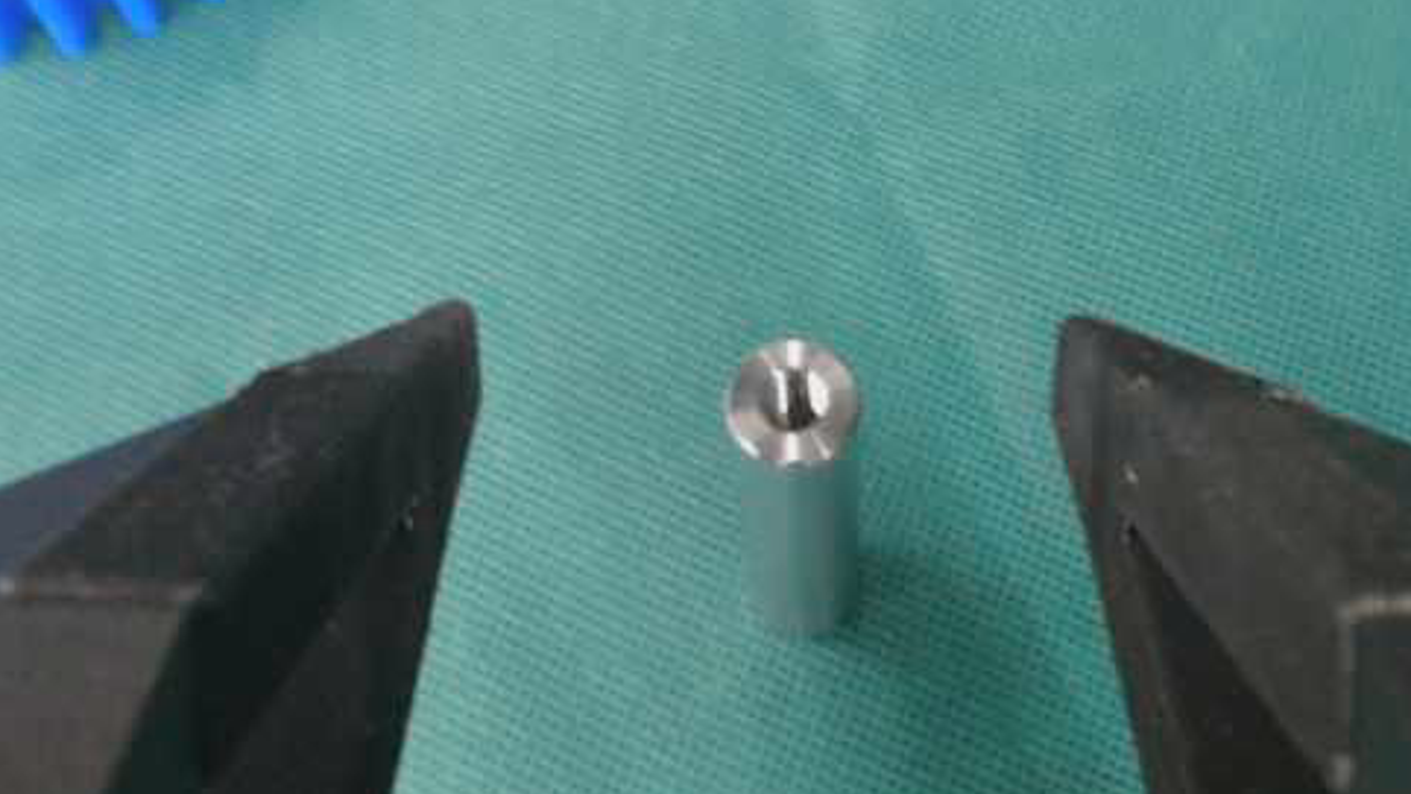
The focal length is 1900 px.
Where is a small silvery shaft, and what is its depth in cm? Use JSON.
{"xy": [791, 411], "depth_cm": 16.4}
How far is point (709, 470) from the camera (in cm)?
21.4
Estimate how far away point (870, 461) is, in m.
0.213
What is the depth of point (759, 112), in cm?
23.6
